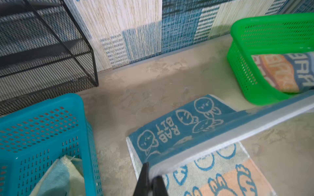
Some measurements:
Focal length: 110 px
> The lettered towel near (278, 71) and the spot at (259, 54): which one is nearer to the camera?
lettered towel near (278, 71)
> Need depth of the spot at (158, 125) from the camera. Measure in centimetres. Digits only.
28.8
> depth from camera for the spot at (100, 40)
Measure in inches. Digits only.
12.8
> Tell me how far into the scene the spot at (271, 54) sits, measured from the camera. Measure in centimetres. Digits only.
35.3
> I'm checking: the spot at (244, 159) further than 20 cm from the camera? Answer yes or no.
yes
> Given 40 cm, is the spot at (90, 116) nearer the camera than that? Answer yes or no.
yes
